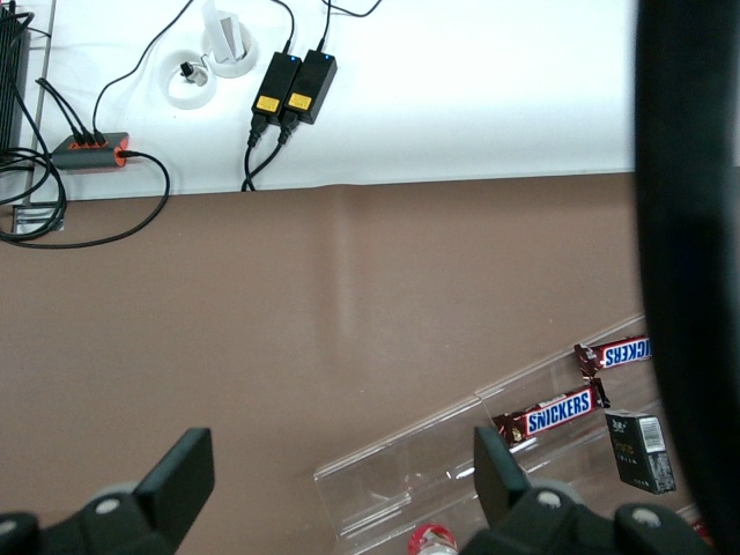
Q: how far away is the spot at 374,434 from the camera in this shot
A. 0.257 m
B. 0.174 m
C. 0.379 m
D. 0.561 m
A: D
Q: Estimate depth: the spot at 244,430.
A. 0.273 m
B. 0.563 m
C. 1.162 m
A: B
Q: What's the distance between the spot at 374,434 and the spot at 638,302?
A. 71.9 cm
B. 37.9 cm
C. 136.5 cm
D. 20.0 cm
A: B
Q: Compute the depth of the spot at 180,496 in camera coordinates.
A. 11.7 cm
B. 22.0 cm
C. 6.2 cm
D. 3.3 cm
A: A
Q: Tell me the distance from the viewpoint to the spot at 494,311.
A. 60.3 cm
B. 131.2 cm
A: A
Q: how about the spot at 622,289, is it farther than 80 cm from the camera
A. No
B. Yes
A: A
